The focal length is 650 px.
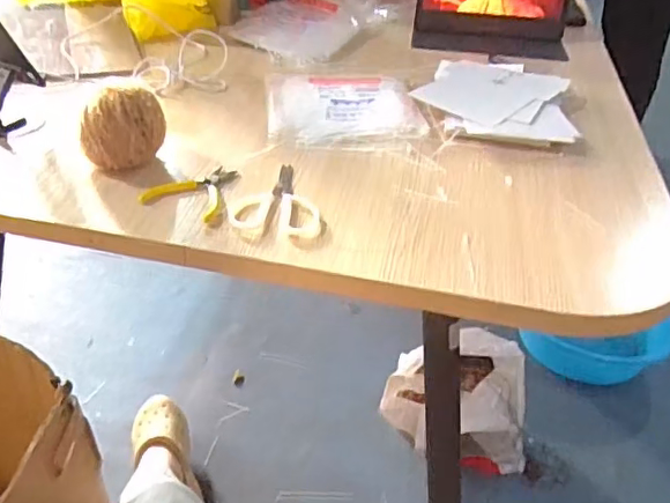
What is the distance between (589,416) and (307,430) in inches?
27.73

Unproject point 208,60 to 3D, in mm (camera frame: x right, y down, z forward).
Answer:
(-214, -321, 1085)

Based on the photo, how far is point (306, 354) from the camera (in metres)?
1.508

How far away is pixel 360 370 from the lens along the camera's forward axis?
149.8 centimetres

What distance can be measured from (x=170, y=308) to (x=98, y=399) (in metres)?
0.345

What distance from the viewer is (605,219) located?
723 mm

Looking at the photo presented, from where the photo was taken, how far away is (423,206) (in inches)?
28.26

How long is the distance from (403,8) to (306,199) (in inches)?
30.09

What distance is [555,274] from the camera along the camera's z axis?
63.5 centimetres

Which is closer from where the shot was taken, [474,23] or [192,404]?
[474,23]

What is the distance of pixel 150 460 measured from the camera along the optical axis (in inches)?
43.26

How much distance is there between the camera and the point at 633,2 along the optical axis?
2.130m

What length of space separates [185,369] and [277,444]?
29.2 cm

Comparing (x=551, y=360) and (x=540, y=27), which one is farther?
(x=551, y=360)

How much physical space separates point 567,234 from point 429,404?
1.464 feet

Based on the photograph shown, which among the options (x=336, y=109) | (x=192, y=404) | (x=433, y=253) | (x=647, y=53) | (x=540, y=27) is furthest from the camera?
(x=647, y=53)

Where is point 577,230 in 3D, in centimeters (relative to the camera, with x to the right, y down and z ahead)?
(25.1, -2.1, 70.3)

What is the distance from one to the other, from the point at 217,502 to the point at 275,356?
38.1cm

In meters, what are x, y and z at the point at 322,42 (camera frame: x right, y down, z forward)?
(-0.022, -0.352, 1.101)

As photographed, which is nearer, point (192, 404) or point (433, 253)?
point (433, 253)

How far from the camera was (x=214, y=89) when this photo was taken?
94.6cm

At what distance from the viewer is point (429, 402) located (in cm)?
104.8

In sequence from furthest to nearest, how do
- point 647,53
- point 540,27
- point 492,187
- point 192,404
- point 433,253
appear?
point 647,53, point 192,404, point 540,27, point 492,187, point 433,253
